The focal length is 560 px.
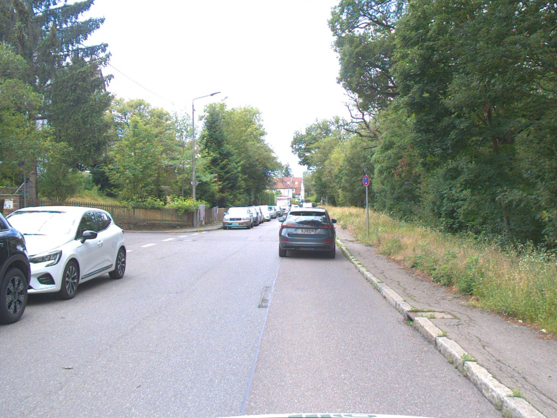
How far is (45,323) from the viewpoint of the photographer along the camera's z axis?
24.1 feet

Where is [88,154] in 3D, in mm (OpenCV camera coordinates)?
(-8954, -2463, 26907)

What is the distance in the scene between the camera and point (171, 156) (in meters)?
37.1

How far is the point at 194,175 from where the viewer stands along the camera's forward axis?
35863 mm

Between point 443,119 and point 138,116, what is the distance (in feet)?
77.0

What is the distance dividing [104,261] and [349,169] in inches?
2084

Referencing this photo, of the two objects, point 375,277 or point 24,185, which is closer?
point 375,277

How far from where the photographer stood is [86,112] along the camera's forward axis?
26.5m

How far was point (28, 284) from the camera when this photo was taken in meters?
7.61

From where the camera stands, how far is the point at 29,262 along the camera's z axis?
7658 millimetres

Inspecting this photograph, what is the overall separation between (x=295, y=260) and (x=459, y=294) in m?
7.11

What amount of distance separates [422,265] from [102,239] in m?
7.04

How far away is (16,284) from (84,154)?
2069 cm

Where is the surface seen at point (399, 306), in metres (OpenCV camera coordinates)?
(1.90, 1.45, 8.75)

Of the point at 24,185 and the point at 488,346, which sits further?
the point at 24,185

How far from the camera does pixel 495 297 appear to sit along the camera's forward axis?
806 centimetres

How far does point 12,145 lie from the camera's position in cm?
1446

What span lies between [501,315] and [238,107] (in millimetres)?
74362

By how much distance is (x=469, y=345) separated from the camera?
5.87 meters

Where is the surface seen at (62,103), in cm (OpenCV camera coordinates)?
(-1002, -468, 2656)

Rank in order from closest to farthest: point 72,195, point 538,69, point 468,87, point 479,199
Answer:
point 538,69 → point 468,87 → point 479,199 → point 72,195

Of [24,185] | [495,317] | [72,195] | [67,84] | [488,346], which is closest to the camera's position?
[488,346]

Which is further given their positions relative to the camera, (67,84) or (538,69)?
(67,84)
